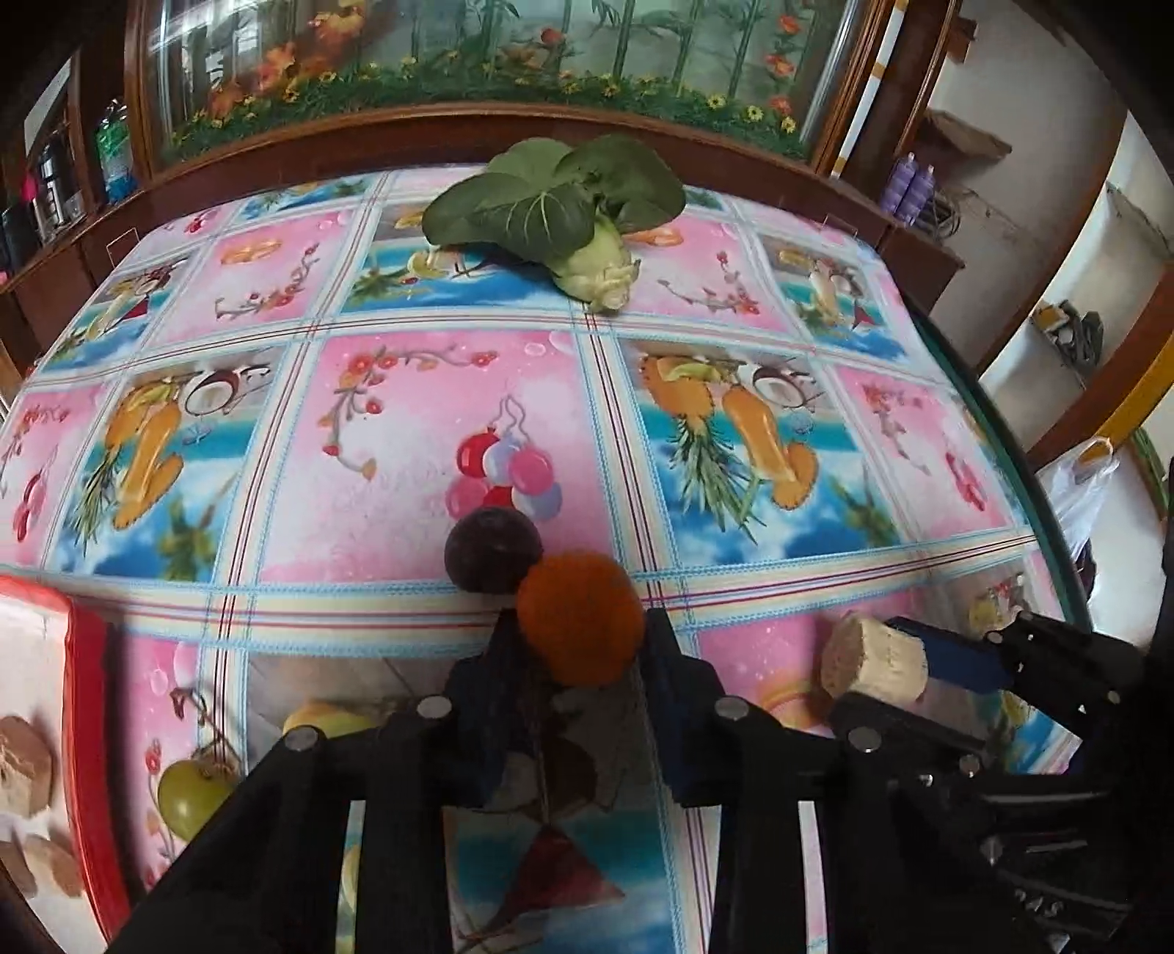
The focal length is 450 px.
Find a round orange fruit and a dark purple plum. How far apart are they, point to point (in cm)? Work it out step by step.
Round orange fruit: at (580, 619), depth: about 10.1 cm
Dark purple plum: at (493, 547), depth: about 11.8 cm
Offset in the image plane: about 2.8 cm
Depth offset = 11.8 - 10.1 = 1.7 cm
Straight-line distance = sqrt(offset in the image plane^2 + depth offset^2) = sqrt(2.8^2 + 1.7^2) = 3.3 cm
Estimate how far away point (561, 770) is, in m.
0.108
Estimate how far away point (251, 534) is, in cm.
12.7
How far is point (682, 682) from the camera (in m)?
0.085
